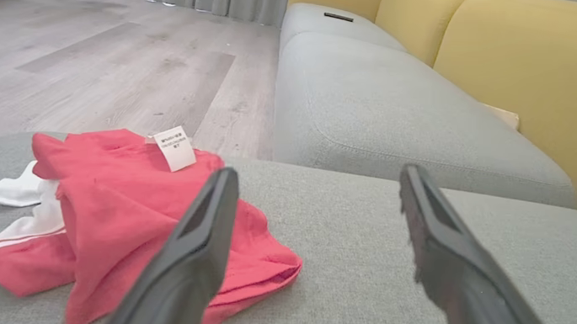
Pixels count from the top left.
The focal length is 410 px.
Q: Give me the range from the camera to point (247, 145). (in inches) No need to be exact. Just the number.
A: 55
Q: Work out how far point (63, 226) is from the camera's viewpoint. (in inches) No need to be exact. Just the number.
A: 12
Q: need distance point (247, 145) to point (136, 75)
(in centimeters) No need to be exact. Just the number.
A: 72
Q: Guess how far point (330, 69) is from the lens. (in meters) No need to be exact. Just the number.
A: 1.06
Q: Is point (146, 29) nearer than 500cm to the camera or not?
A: yep
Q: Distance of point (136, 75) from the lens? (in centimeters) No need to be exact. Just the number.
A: 178
